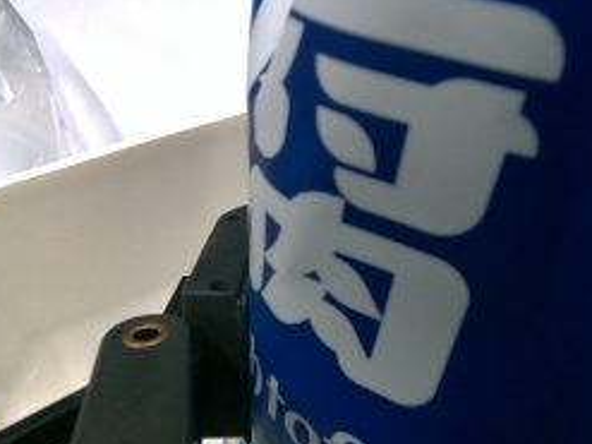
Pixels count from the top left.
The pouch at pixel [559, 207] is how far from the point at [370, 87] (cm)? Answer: 2.1
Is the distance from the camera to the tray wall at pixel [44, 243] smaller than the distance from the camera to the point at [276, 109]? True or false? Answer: false
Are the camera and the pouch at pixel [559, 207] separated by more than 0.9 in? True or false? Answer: true
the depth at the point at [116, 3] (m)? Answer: 0.454
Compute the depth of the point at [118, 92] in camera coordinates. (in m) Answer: 0.361
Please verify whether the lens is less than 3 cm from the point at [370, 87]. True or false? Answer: false
